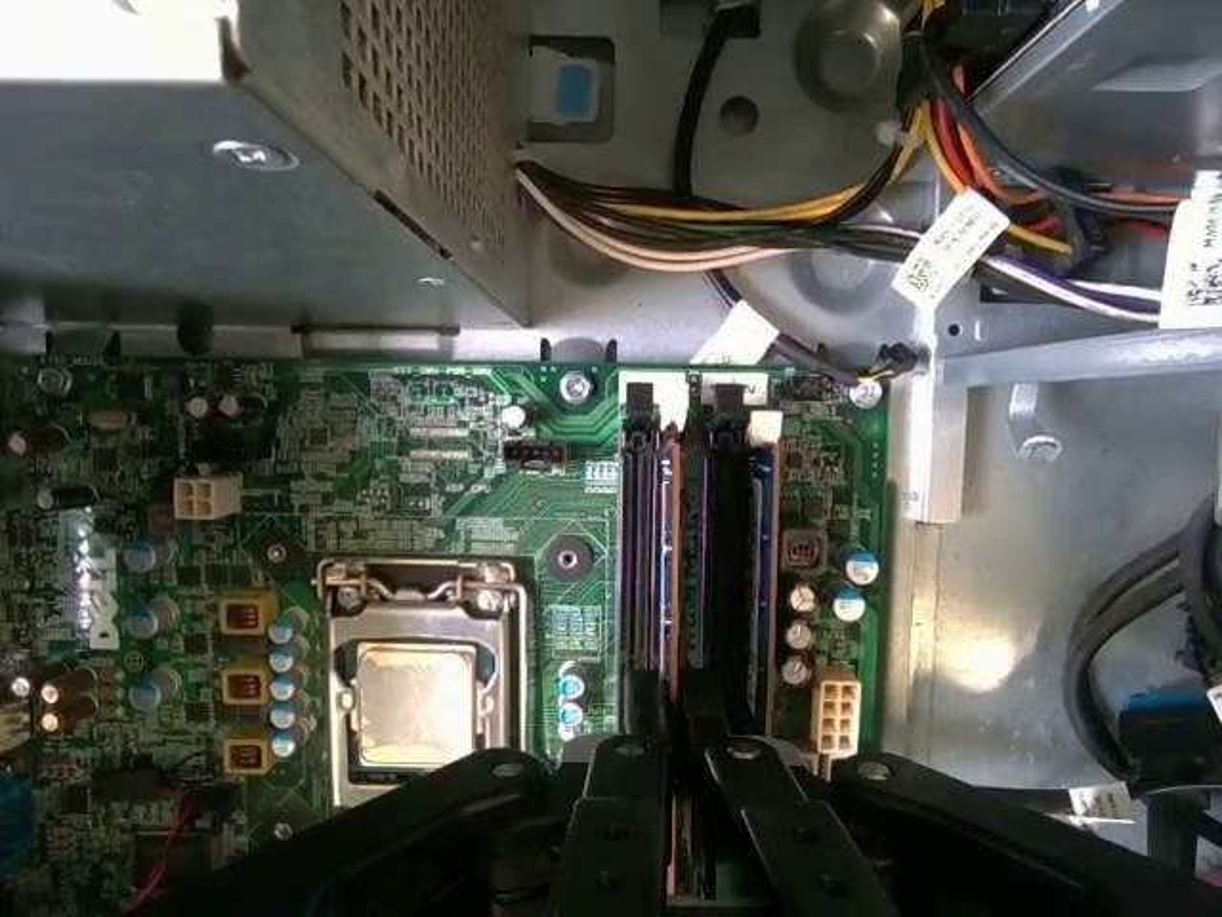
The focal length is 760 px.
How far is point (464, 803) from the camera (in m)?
0.094
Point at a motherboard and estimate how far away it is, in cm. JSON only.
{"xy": [298, 583], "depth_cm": 19.4}
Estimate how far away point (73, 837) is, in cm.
20.0
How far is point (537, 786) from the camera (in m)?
0.102
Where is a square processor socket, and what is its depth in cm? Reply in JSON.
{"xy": [417, 688], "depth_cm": 19.1}
